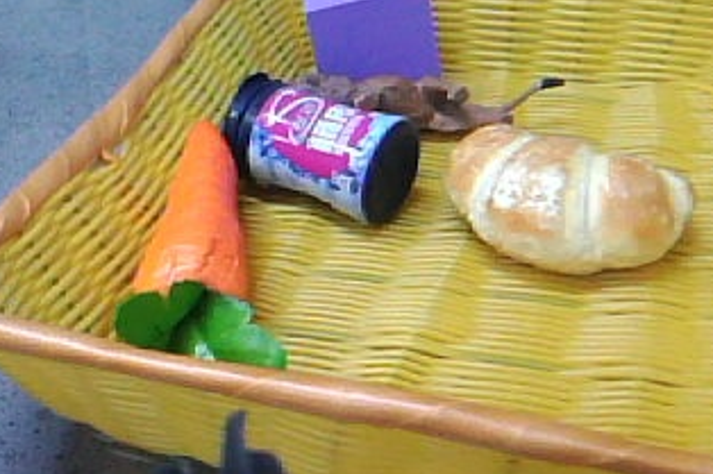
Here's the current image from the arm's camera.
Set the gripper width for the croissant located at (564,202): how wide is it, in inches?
About 2.1in across.
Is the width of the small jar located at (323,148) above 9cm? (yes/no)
No
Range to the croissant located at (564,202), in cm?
It's roughly 42.3cm from the lens.
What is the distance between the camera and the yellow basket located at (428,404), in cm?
Estimated at 28.6cm.
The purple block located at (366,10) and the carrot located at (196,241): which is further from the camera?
The purple block sits farther back.
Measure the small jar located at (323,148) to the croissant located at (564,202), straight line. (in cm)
10.2cm or so.
